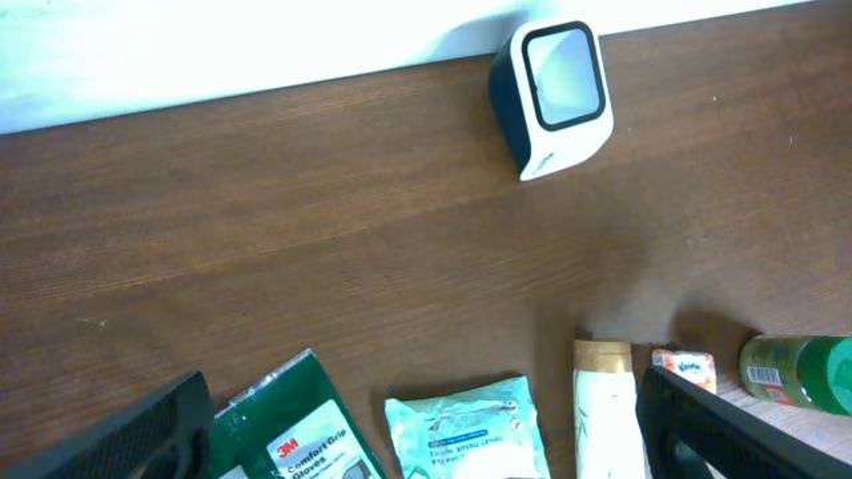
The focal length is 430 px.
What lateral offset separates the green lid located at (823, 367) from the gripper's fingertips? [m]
Should be 0.331 metres to the right.
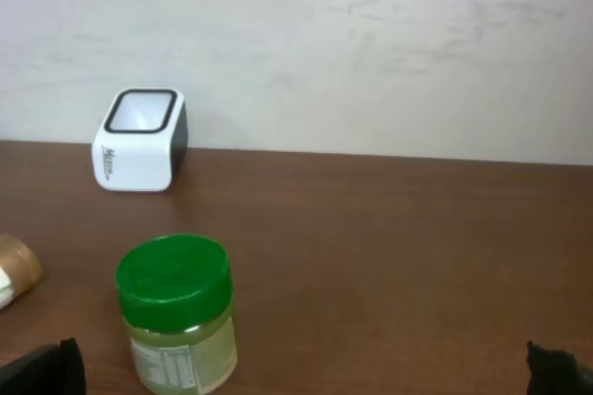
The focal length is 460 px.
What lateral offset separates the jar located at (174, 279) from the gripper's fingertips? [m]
Should be 0.068 metres to the left.
